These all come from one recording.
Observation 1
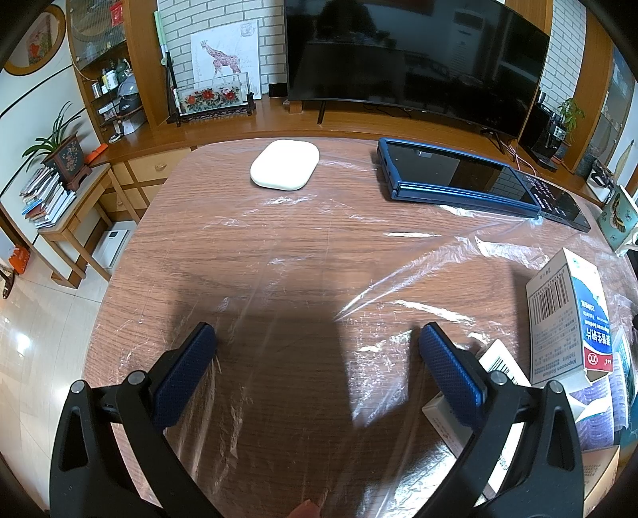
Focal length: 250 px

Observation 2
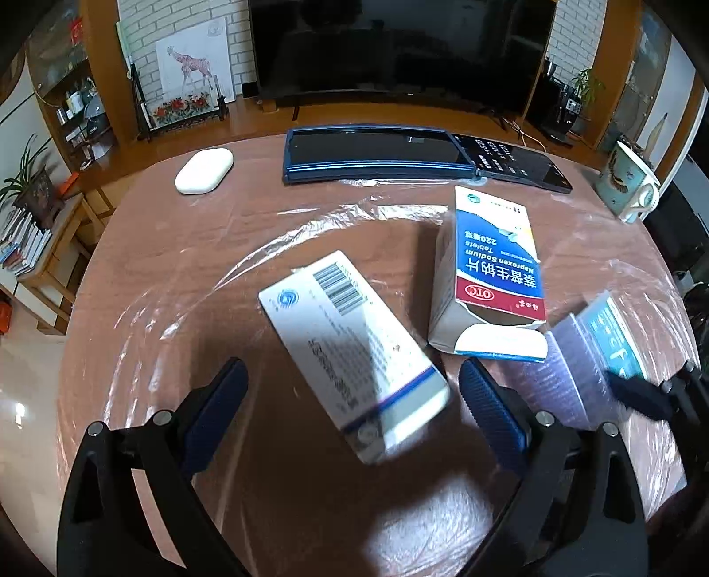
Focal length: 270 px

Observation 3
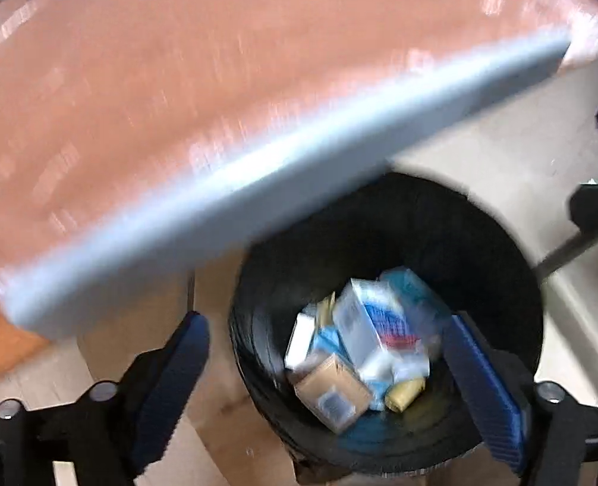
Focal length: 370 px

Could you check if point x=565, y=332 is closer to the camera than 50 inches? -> Yes
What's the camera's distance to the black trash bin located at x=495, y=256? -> 10 inches
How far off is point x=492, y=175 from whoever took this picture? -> 37 inches
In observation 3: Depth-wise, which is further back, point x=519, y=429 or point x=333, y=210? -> Point x=333, y=210
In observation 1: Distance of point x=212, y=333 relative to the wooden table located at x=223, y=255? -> 2 inches
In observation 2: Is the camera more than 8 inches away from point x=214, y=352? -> No
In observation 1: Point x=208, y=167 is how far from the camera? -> 8 inches
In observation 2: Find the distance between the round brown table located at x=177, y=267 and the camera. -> 6 inches
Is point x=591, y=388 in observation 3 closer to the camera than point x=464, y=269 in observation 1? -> No
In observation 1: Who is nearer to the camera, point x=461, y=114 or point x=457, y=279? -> Point x=457, y=279
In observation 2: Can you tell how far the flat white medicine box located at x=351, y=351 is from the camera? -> 5 inches
